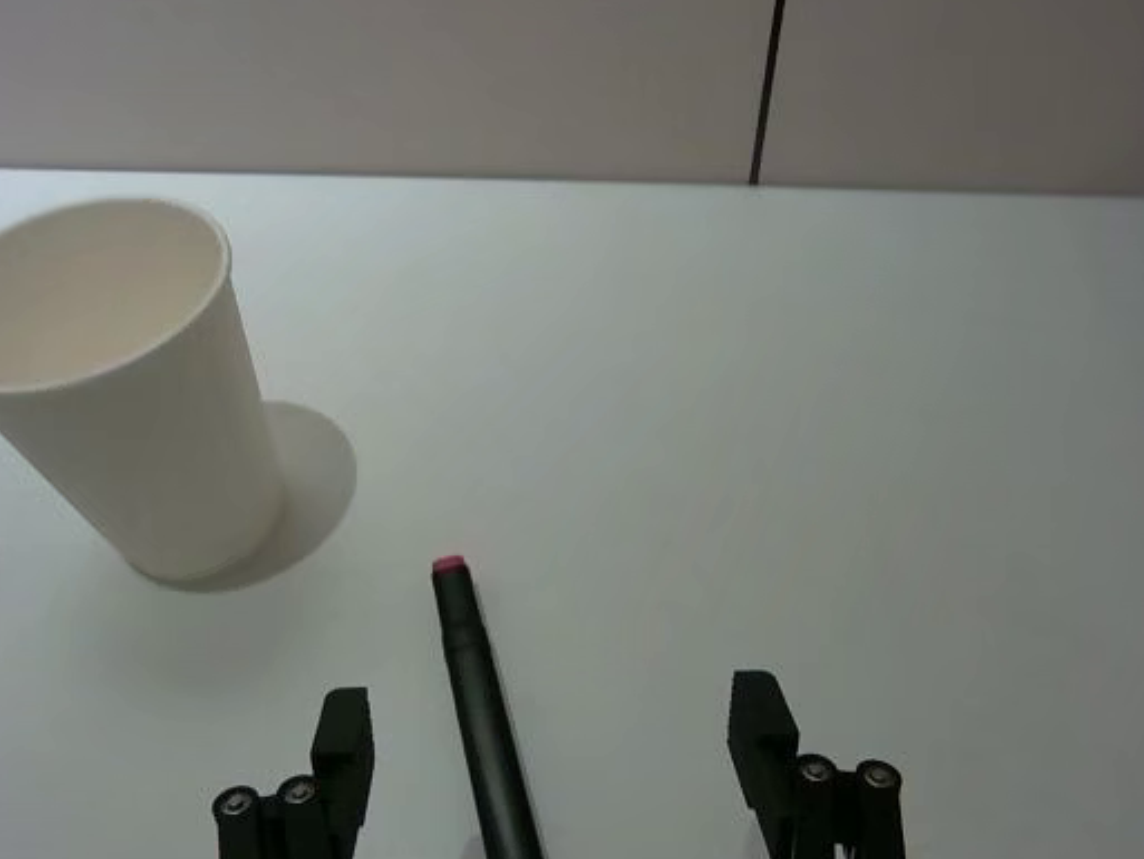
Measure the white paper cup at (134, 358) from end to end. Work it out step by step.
Real size ≈ 12.4 cm
Edges: (0, 231), (282, 497)
Size in pixels = sqrt((282 - 0)^2 + (497 - 231)^2) = 388 px
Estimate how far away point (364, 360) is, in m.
0.384
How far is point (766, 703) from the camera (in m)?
0.156
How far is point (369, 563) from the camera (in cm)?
31.8
